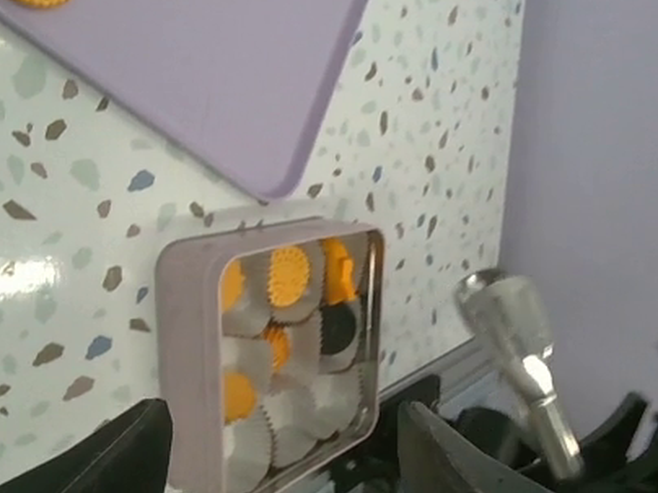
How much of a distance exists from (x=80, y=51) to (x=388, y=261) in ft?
1.184

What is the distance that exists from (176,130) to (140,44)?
5.3 cm

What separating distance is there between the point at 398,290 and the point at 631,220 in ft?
1.070

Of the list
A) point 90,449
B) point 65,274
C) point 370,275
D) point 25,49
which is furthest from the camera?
point 370,275

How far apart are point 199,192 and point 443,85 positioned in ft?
1.101

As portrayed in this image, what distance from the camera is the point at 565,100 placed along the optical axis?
0.800m

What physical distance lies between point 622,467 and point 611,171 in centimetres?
44.2

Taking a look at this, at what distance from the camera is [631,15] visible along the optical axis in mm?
743

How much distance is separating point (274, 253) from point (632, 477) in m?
0.276

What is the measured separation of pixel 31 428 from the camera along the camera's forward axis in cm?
34.4

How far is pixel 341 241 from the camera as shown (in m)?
0.493

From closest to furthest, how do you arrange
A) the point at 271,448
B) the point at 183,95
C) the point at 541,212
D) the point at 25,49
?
the point at 25,49 → the point at 183,95 → the point at 271,448 → the point at 541,212

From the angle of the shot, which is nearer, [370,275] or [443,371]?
[370,275]

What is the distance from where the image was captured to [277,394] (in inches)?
18.34

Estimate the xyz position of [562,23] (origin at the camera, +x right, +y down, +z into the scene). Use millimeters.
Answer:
(280, -266, 790)

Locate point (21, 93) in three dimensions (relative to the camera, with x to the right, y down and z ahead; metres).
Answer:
(-0.154, -0.076, 0.320)

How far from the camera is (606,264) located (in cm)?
79.6

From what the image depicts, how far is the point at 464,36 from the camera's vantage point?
67.7 centimetres

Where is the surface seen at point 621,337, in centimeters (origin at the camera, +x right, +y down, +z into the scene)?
(36.8, 11.5, 79.6)

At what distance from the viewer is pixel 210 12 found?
1.327 ft

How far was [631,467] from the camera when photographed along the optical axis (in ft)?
1.301

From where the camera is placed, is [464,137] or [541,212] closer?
[464,137]

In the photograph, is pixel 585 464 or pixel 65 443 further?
pixel 585 464
